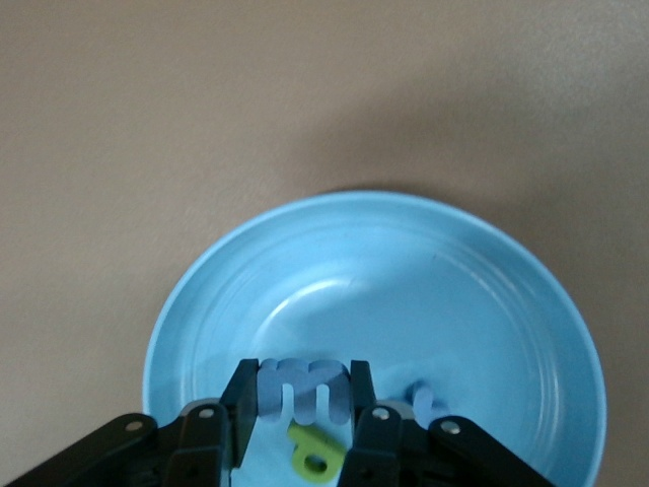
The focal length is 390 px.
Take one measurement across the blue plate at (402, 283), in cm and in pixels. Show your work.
Actual size ≈ 17.5 cm
Edges: (173, 292), (598, 358)
Apparent size = √((598 - 173)² + (358 - 292)²) = 430 px
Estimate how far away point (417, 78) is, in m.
0.169
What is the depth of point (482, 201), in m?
0.174
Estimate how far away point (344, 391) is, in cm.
14.7
